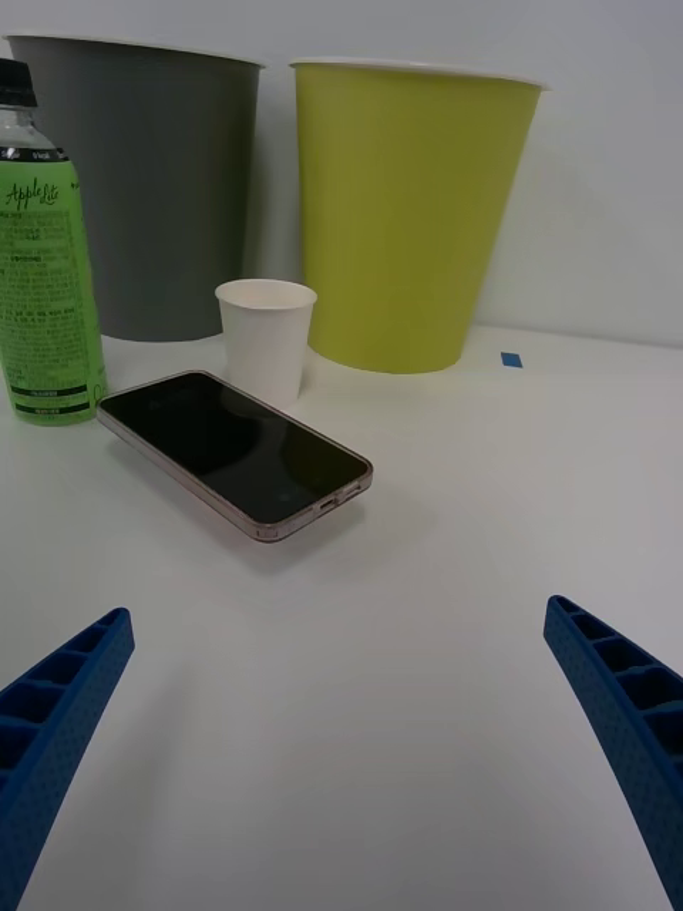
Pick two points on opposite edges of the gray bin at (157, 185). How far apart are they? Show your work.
Physical span: about 23.1 cm
Edges: (111, 336), (134, 46)
Span in the image = sqrt((134 - 111)^2 + (336 - 46)^2) = 291 px
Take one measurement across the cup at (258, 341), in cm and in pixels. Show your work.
Physical span: about 6.0 cm
Edges: (222, 335), (304, 350)
Span in the image = sqrt((304 - 222)^2 + (350 - 335)^2) = 83 px
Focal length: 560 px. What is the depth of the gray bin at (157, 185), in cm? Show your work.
Depth = focal length * physical span / span in the image = 560 * 23.1 / 291 = 44.5 cm
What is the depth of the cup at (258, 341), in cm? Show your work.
Depth = focal length * physical span / span in the image = 560 * 6.0 / 83 = 40.5 cm
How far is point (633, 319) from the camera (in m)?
0.628
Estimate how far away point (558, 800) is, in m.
0.193
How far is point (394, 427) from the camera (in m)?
0.418
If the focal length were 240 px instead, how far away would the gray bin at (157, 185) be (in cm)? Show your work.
Depth = focal length * physical span / span in the image = 240 * 23.1 / 291 = 19.1 cm
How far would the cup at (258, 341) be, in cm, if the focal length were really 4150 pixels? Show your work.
Depth = focal length * physical span / span in the image = 4150 * 6.0 / 83 = 300.0 cm
